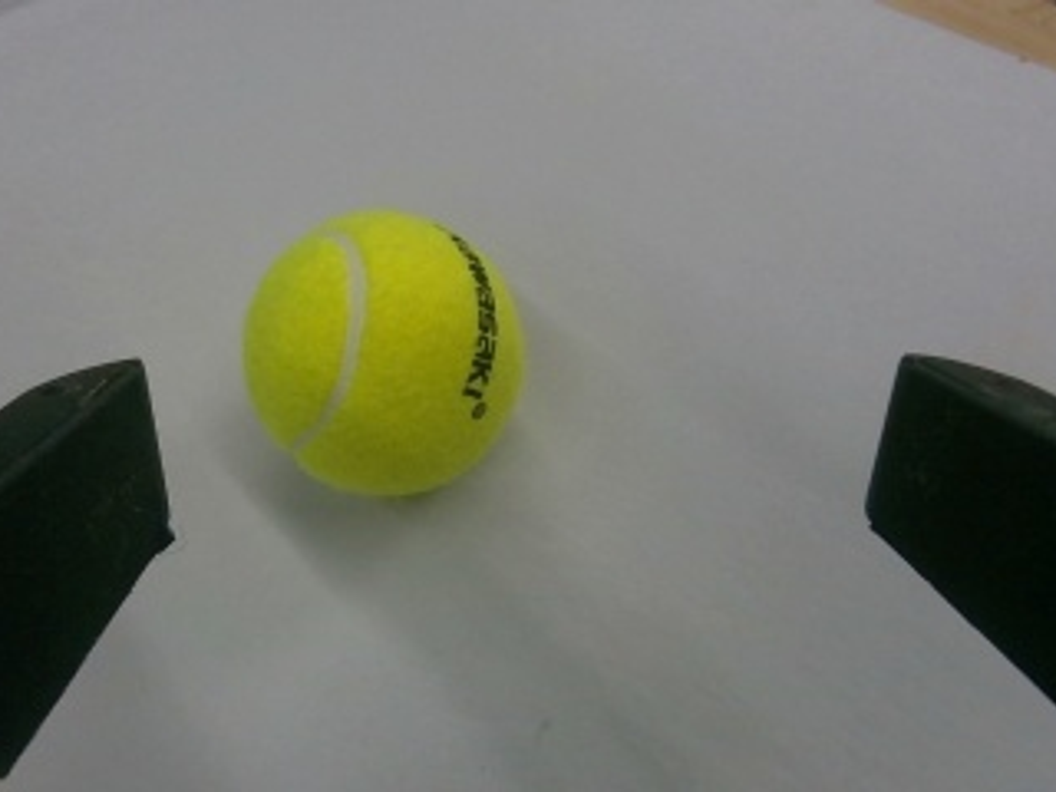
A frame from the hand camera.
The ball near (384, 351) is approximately 62 millimeters in width.
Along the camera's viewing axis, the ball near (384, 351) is 145 millimeters out.
